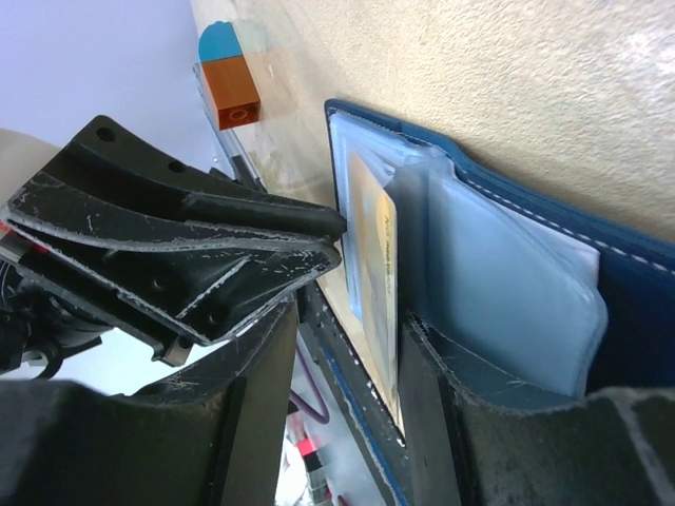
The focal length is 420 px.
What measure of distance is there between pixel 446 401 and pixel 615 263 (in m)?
0.040

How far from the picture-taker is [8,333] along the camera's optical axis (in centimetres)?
20.3

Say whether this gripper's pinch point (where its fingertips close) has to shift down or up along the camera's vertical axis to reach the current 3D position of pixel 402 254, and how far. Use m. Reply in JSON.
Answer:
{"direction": "up", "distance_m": 0.019}

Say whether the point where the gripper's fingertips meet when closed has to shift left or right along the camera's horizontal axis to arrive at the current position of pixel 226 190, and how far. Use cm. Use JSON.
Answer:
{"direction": "left", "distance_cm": 5.0}

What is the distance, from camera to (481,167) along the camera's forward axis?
10.2 cm

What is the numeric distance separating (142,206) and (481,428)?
0.179 m

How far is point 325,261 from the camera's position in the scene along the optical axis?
0.529 feet

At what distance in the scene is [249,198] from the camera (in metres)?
0.175

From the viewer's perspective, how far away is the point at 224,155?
56.2 cm

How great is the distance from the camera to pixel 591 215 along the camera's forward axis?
0.079 metres

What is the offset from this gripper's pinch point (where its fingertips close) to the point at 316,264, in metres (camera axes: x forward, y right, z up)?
(0.013, -0.010, 0.016)

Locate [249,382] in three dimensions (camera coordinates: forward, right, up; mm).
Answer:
(80, -19, -24)

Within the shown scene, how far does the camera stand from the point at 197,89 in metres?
0.567

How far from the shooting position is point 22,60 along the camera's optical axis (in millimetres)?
456

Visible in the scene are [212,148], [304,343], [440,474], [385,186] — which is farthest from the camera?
[212,148]

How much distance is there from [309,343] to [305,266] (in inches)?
9.84

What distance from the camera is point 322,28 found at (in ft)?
0.541

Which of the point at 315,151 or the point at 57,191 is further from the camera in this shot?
the point at 315,151

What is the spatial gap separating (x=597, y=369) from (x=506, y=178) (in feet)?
0.151

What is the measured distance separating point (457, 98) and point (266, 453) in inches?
3.87

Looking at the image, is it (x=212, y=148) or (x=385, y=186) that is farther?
(x=212, y=148)

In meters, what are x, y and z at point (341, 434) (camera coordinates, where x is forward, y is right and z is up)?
(0.409, -0.005, -0.173)

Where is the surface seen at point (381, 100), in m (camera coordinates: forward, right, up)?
(0.140, 0.012, 0.054)

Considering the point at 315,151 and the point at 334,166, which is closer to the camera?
the point at 334,166

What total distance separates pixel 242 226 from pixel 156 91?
0.468 metres

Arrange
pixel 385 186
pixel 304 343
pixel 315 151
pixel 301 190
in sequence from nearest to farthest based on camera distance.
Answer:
pixel 385 186 → pixel 315 151 → pixel 301 190 → pixel 304 343

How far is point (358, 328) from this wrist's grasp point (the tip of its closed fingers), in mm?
114
